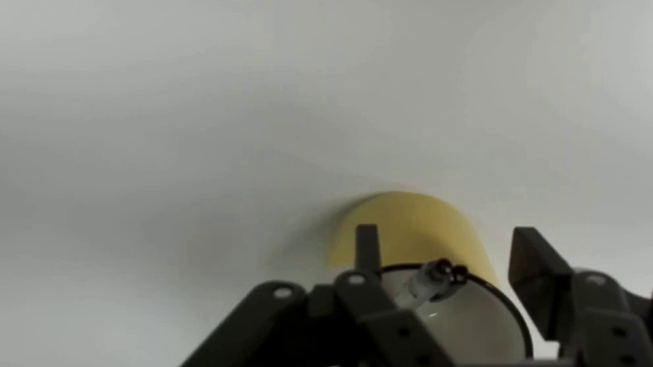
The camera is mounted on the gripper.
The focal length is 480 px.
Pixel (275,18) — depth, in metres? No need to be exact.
It's about 0.23 metres away.
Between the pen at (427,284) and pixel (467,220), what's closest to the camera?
The pen at (427,284), by the look of it.
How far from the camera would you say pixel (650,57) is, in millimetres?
216 millimetres, roughly.
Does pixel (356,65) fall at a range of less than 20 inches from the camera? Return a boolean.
True
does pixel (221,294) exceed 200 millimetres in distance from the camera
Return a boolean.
True
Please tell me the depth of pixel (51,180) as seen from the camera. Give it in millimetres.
The camera is 271 millimetres from pixel (51,180).
